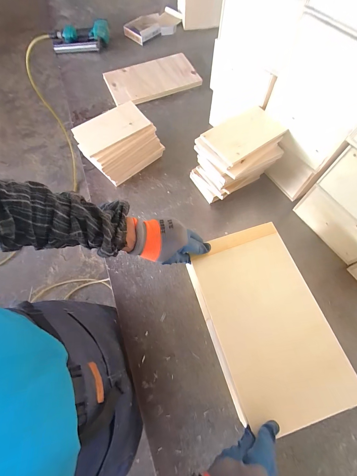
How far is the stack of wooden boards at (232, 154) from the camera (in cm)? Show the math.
Endpoints: (191, 180), (284, 126)
Real size ~ 29.7 cm
Size in the image = sqrt((284 - 191)**2 + (180 - 126)**2) = 108 px
Focal length ~ 230 px
Depth = focal length * real size / size in the image = 230 * 29.7 / 108 = 63.2 cm
